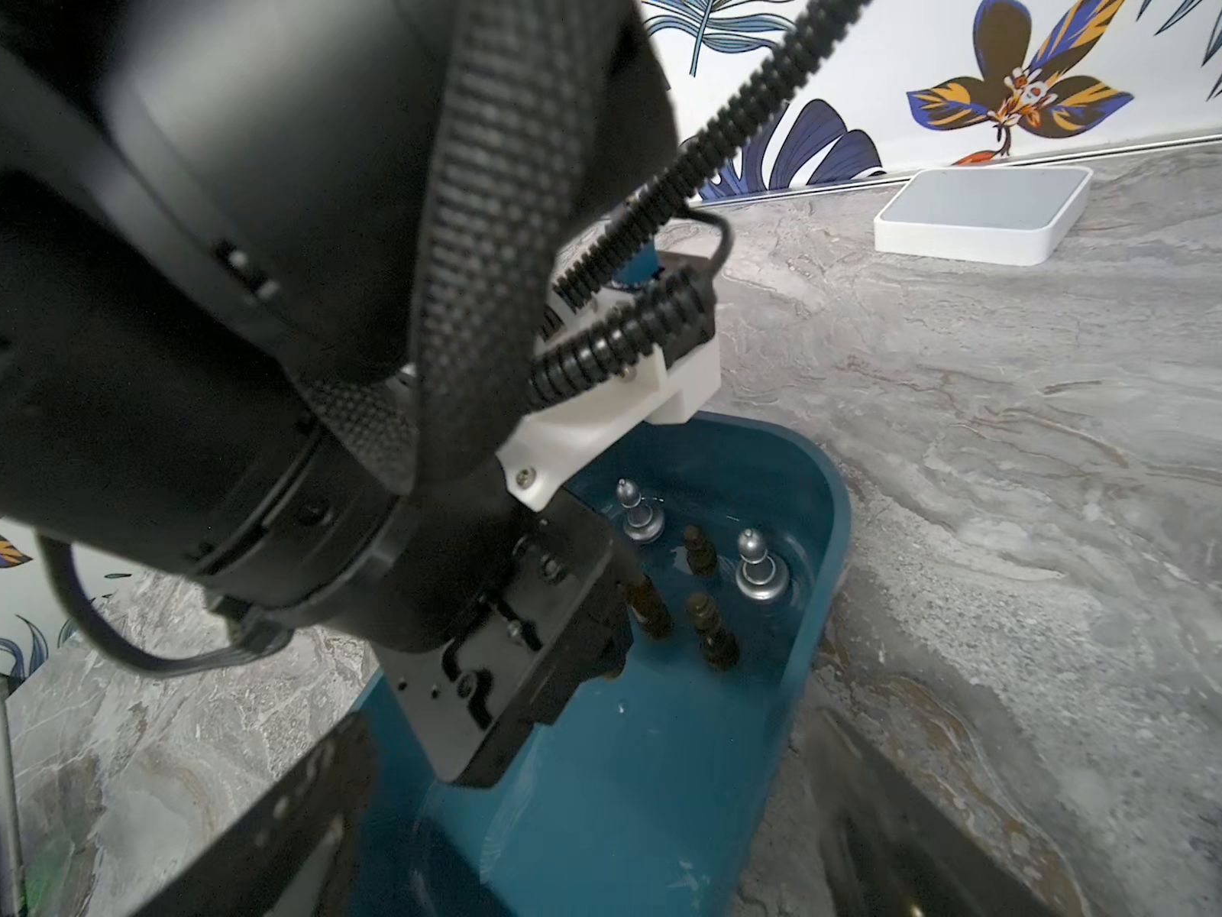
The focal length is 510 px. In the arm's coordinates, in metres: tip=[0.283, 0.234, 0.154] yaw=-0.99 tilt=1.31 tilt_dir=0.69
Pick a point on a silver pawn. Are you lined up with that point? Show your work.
Silver pawn: pixel (761, 575)
Where the gripper would land if it went straight down: (745, 893)
Gap right in the picture ≈ 0.033 m
Gap up in the picture ≈ 0.107 m
Picture right, in the arm's axes = (cos(yaw), sin(yaw)) = (cos(-0.99), sin(-0.99)) = (0.549, -0.836)
Picture up, in the arm's axes = (-sin(yaw), cos(yaw)) = (0.836, 0.549)
Move = gap right × picture right + gap up × picture up = 0.033 × (0.549, -0.836) + 0.107 × (0.836, 0.549) = (0.108, 0.031) m
Goal = tip + move = (0.283, 0.234) + (0.108, 0.031) = (0.391, 0.265) m
Distance to move = √(0.108² + 0.031²) = 0.112 m
Lined up (within 0.02 m)? 0.112 ≥ 0.02, so no
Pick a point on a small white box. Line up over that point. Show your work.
Small white box: pixel (995, 215)
Where the gripper would land if it went straight down: (745, 893)
Gap right in the picture ≈ 0.230 m
Gap up in the picture ≈ 0.307 m
Picture right, in the arm's axes = (cos(yaw), sin(yaw)) = (cos(-0.99), sin(-0.99)) = (0.549, -0.836)
Picture up, in the arm's axes = (-sin(yaw), cos(yaw)) = (0.836, 0.549)
Move = gap right × picture right + gap up × picture up = 0.230 × (0.549, -0.836) + 0.307 × (0.836, 0.549) = (0.383, -0.024) m
Goal = tip + move = (0.283, 0.234) + (0.383, -0.024) = (0.666, 0.210) m
Distance to move = √(0.383² + (-0.024)²) = 0.384 m
Already lined up (within 0.02 m)? 0.384 ≥ 0.02, so no
